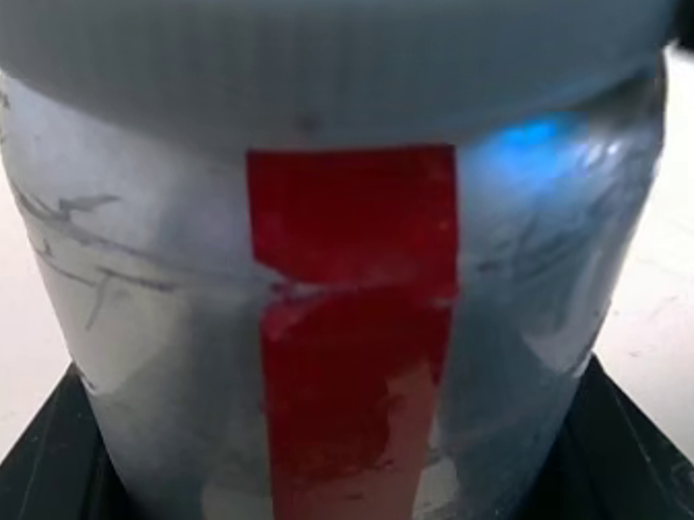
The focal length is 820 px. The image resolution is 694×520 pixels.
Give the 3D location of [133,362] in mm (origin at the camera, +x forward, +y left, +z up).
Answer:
(67, 18, -9)

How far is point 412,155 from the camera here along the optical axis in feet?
0.183

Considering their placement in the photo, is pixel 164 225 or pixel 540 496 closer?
pixel 164 225

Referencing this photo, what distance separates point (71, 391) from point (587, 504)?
6.1 cm

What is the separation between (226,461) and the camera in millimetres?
72

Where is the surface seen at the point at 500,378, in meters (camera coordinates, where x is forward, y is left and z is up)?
(0.070, -0.013, -0.010)

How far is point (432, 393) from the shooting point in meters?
0.068

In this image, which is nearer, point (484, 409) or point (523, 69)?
point (523, 69)

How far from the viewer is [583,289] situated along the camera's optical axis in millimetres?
69

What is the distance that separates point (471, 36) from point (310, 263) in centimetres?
1.8

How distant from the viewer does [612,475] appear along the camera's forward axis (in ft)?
0.284

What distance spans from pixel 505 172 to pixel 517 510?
0.052 metres

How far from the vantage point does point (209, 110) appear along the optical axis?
0.169 ft

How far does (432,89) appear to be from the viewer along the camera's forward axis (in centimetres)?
5.1

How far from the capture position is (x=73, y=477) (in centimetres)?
8.5

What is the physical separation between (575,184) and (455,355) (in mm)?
16

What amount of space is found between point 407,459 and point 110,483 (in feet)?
0.120

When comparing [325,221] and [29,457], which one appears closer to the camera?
[325,221]

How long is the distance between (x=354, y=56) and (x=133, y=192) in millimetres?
20

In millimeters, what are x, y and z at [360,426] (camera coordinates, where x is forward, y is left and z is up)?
(68, -1, -14)

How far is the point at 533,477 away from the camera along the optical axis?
93 millimetres
